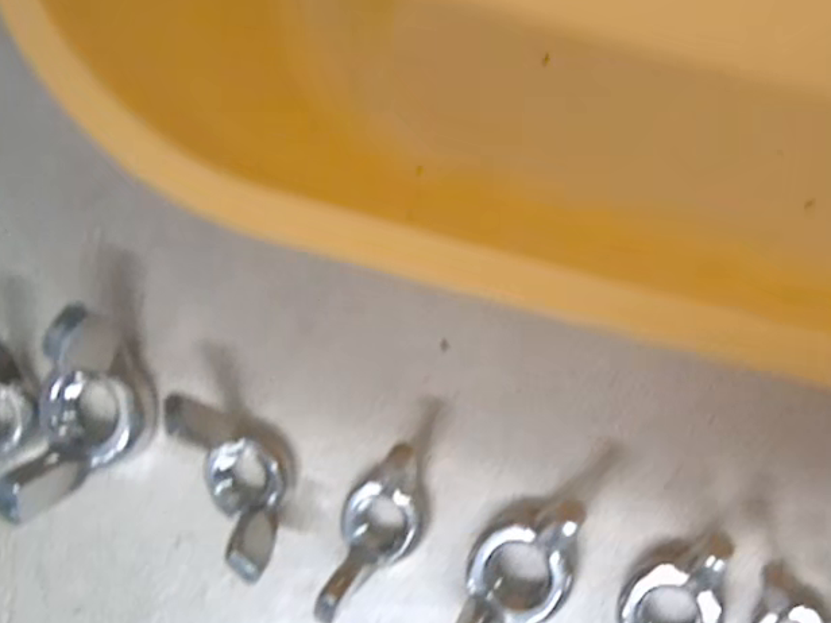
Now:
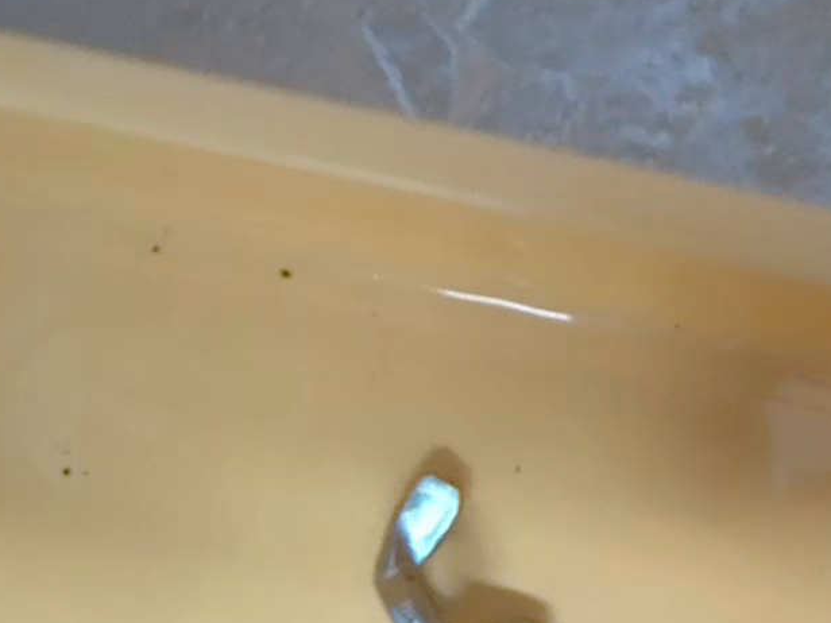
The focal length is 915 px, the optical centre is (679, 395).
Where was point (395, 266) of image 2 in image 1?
out of view
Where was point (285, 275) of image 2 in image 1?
out of view
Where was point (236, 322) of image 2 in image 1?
out of view
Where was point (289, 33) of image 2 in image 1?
out of view
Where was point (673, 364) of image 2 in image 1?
out of view
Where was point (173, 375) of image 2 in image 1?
out of view
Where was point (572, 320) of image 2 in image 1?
out of view
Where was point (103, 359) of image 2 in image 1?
out of view
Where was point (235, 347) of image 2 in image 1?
out of view
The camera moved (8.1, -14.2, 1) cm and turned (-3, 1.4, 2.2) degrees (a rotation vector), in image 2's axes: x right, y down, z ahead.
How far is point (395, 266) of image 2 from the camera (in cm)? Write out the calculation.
Match in image 1: out of view, so can't triangulate
Depth ~ 13.9 cm
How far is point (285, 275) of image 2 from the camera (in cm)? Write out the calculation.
Match in image 1: out of view, so can't triangulate
Depth ~ 14.0 cm
